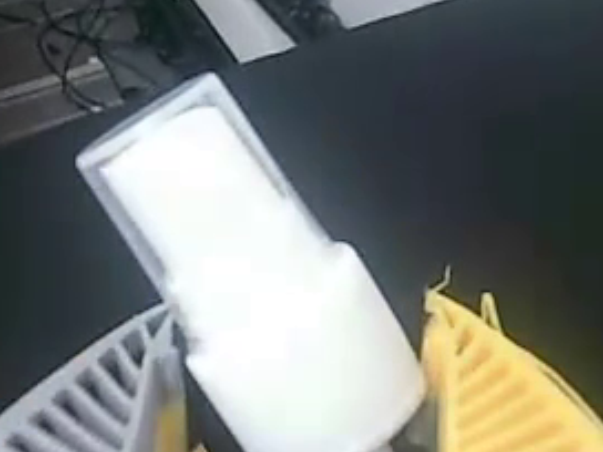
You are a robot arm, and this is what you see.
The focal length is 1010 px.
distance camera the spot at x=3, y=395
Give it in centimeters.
45.9cm

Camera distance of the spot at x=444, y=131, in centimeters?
55.5cm

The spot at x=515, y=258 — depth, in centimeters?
50.4cm

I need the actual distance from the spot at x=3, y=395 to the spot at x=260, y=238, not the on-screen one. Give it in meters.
0.366m

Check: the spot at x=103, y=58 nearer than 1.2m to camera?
No

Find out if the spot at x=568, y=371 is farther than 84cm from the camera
No

